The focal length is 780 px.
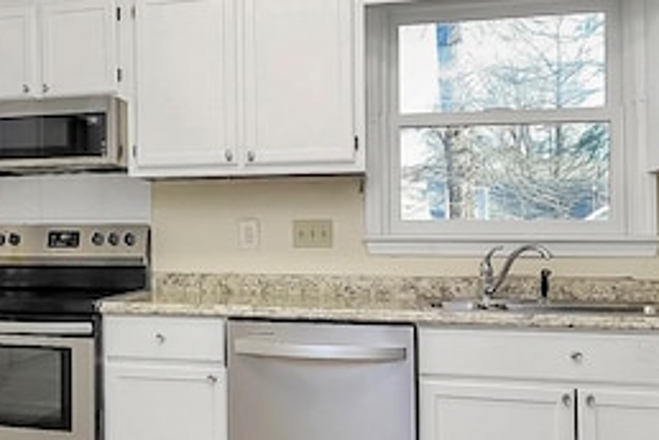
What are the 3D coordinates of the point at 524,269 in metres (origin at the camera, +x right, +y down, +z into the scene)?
(0.70, 0.19, 3.14)

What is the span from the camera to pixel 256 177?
3.06 metres

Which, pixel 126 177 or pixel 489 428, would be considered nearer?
pixel 489 428

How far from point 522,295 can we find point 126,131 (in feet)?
5.26

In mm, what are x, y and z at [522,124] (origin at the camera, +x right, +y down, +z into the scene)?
(695, -359, 3194)

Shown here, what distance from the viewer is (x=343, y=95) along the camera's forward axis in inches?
114

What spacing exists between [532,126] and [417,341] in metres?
1.08

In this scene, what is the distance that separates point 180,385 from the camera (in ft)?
8.73

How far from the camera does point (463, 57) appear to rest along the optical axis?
3236 millimetres

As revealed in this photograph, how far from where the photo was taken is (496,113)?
10.5ft

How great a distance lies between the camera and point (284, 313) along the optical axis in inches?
102

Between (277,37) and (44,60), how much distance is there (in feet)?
3.08

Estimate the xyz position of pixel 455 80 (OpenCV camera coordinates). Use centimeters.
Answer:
(46, -54, 324)

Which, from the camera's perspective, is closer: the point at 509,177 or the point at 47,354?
the point at 47,354

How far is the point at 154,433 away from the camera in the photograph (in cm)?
266

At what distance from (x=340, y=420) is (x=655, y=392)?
0.90m

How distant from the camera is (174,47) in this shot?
296 centimetres

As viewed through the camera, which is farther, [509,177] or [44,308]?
[509,177]

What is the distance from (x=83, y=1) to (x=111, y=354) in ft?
4.58

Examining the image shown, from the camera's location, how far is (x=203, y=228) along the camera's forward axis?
3.22 m

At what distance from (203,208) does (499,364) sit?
1.33 m
